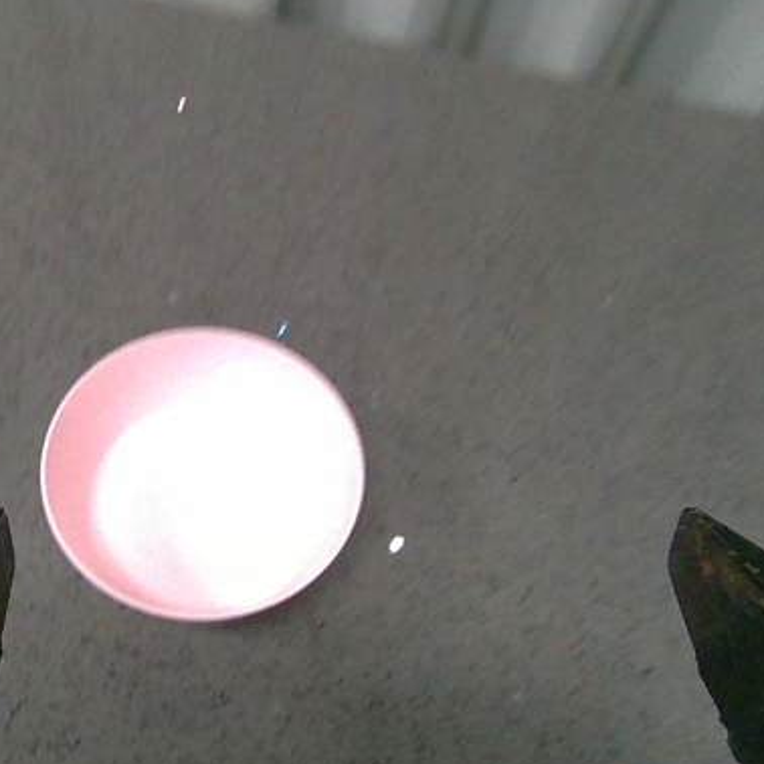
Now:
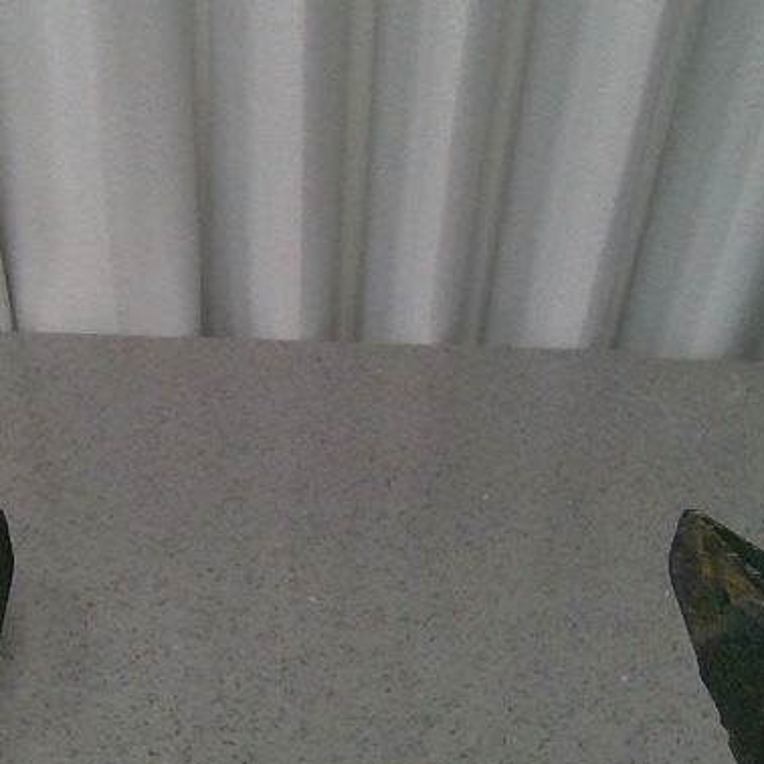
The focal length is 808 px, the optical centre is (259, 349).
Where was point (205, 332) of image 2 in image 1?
[283, 10]
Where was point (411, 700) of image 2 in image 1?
[478, 553]
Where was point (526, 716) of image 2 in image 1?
[613, 596]
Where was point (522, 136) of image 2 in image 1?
out of view
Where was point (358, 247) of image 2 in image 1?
out of view
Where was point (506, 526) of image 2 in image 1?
[628, 344]
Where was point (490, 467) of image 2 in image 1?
[619, 261]
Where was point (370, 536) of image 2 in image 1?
[458, 330]
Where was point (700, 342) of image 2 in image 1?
out of view
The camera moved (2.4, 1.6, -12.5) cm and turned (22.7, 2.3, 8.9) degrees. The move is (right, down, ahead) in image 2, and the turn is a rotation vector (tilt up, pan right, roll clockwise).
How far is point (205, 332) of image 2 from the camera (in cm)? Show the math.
Same point in image 1: (283, 10)
Lens distortion: small
Corrected for the turn = (283, 10) rotated by (-22.7, -2.3, -8.9) degrees = (225, 350)
Disparity in x = 225 − 205 = 20 px
Pixels from centre = 225 − 259 = -34 px
Depth = (focal length × move right − pixels from centre × move ahead) / disparity = (808 × 2.4 − (-34) × (-12.5)) / 20 = (1939.2 − 425) / 20 = 1514.2 / 20 = 75.7 cm
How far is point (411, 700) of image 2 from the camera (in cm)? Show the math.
Same point in image 1: (478, 553)
Lens distortion: small
Corrected for the turn = (478, 553) rotated by (-22.7, -2.3, -8.9) degrees = (545, 903)
Disparity in y = 903 − 700 = 203 px
Pixels from centre = 903 − 349 = 554 px
Depth = (focal length × move down − pixels from centre × move ahead) / disparity = (808 × 1.6 − 554 × (-12.5)) / 203 = (1292.8 − (-6925)) / 203 = 8217.8 / 203 = 40.5 cm
